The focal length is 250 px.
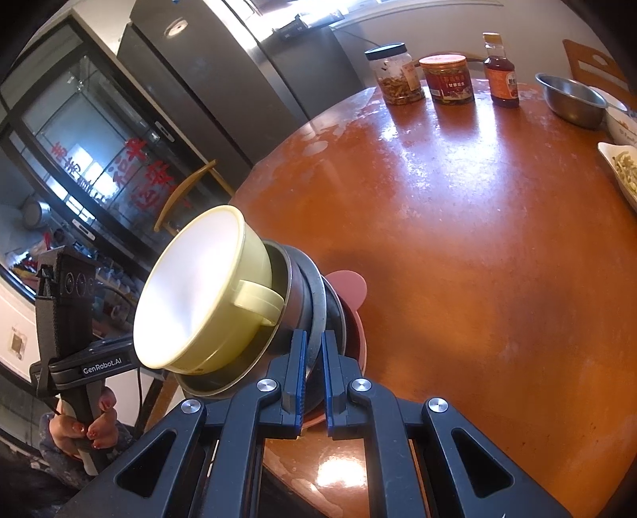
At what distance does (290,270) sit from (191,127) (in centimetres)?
154.7

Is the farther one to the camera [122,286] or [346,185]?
[122,286]

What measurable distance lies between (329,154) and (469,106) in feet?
1.00

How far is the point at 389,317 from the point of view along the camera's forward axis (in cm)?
20.2

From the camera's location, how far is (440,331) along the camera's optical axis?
174mm

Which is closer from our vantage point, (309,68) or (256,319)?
(256,319)

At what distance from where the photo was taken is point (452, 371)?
152 mm

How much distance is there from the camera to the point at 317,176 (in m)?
0.39

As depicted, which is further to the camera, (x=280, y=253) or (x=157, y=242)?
(x=157, y=242)

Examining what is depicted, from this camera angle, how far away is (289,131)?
0.90 metres

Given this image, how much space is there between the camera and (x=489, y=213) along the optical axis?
0.660ft

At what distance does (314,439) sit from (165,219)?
1.28 meters

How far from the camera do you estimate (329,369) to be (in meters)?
0.09

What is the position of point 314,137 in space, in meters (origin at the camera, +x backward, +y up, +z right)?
(-0.500, 0.307, 0.000)

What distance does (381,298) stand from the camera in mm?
217

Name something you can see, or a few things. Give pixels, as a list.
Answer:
- fridge (238, 59)
- yellow bowl (199, 287)

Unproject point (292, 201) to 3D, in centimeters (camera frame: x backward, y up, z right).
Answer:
(-38.0, 11.3, -3.4)

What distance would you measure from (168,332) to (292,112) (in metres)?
0.96
